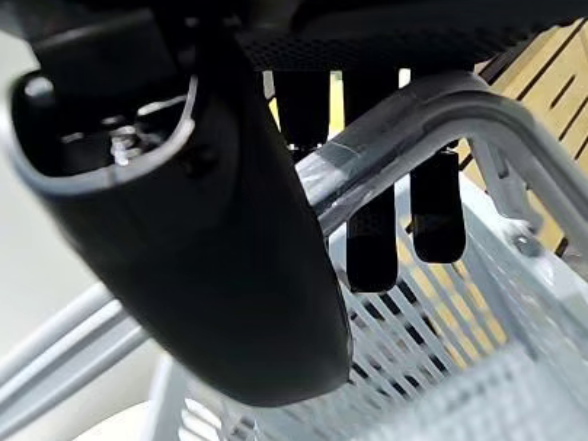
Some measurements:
Where along the depth axis is the surface at (69, 377), counting from the camera? Tell me briefly.
=> The camera is 12.1 centimetres from the surface at (69, 377).
am i right that the surface at (472, 430) is further from camera than the surface at (130, 345)
True or false?
=> True
Would the surface at (80, 357) be farther from the viewpoint than the surface at (331, 41)? True or false?
=> True
Where along the depth axis is the surface at (45, 371), counting from the camera? Tell me briefly.
=> Depth: 12.0 centimetres.
If I'm looking through this camera, how far away is the surface at (563, 371)? Tell me briefly.
=> Looks like 30.5 centimetres.
